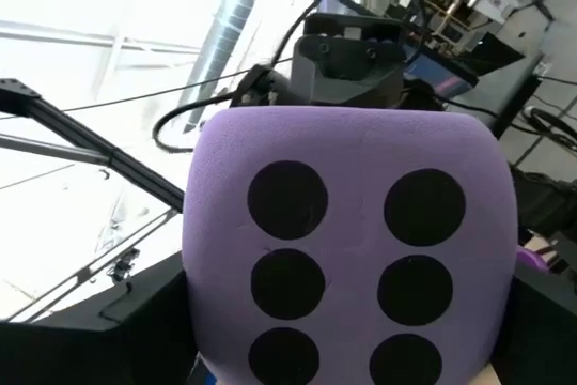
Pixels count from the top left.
In 3D, how far are the fingertips from the purple die? Round it.
Answer:
about 3 cm
